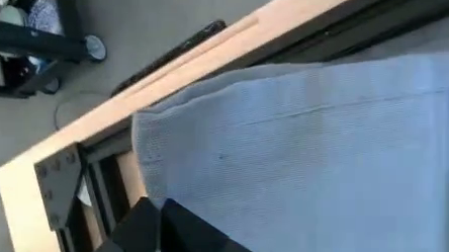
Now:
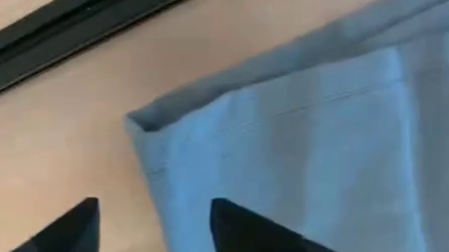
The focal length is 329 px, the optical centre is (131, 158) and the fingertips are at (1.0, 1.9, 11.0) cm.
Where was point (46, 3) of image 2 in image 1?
[285, 32]
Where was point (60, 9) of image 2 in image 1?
[296, 36]
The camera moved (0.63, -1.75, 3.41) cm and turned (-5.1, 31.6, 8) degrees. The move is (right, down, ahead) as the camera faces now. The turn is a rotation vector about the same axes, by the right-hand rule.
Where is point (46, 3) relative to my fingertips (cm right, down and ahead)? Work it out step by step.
In image 1: (285, 32)
Lens distortion: small, but there's too little parallax to triangulate reliably
Depth by eye ≈ 13.4 cm
Right of the camera = (x − centre x) × depth ÷ focal length = (46 − 131) × 13.4 ÷ 329 = -3.5 cm
Down from the camera = (y − centre y) × depth ÷ focal length = (3 − 158) × 13.4 ÷ 329 = -6.3 cm
From the fingertips = (right, down, depth) − fingertips = (-3.5, -6.3, 13.4) − (1.0, 1.9, 11.0) = (-4.5, -8.2, 2.4) cm
Would the fingertips close on that exact spot? no
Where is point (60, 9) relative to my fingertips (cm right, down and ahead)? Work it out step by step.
In image 1: (296, 36)
Lens distortion: small, but there's too little parallax to triangulate reliably
Depth by eye ≈ 13.3 cm
Right of the camera = (x − centre x) × depth ÷ focal length = (60 − 131) × 13.3 ÷ 329 = -2.9 cm
Down from the camera = (y − centre y) × depth ÷ focal length = (9 − 158) × 13.3 ÷ 329 = -6.0 cm
From the fingertips = (right, down, depth) − fingertips = (-2.9, -6.0, 13.3) − (1.0, 1.9, 11.0) = (-3.9, -7.9, 2.3) cm
Would the fingertips close on that exact spot? no
